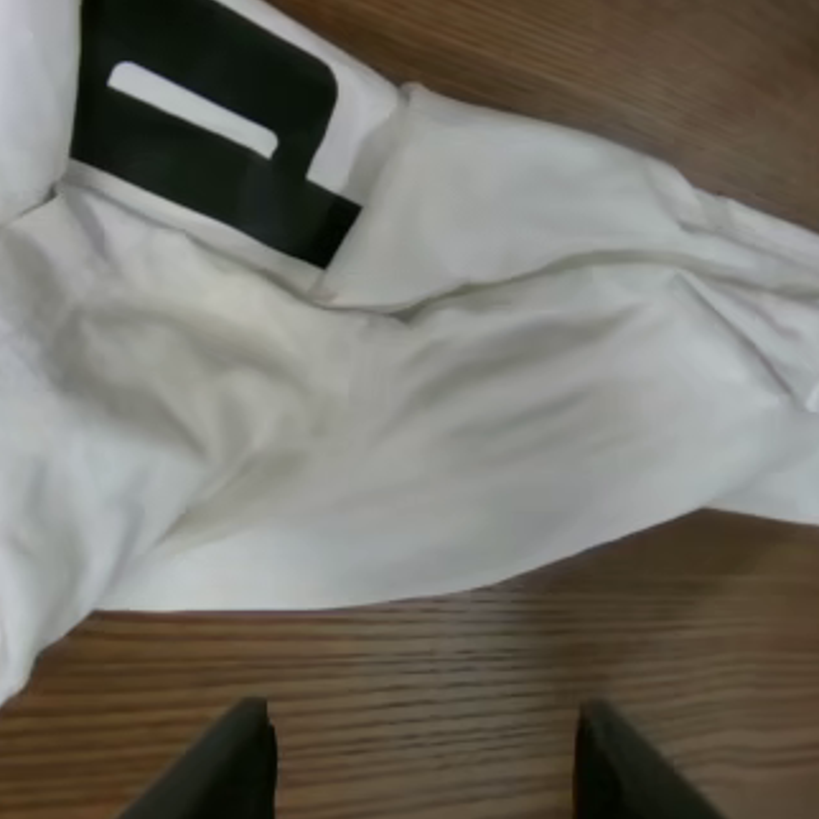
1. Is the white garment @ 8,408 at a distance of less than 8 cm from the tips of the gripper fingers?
no
